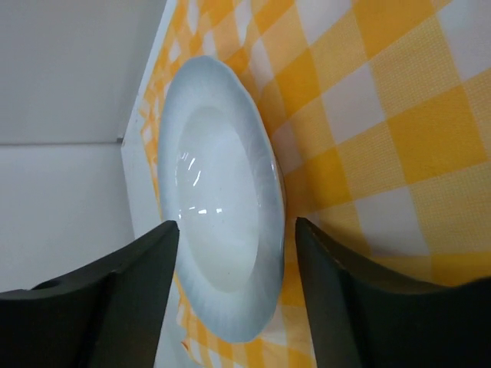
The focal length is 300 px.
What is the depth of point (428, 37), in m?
0.098
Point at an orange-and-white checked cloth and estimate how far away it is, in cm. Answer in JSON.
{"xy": [370, 90], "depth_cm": 11.8}
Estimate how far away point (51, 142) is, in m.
0.664
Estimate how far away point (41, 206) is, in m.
0.649
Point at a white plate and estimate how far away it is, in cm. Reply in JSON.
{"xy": [220, 187], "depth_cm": 23.1}
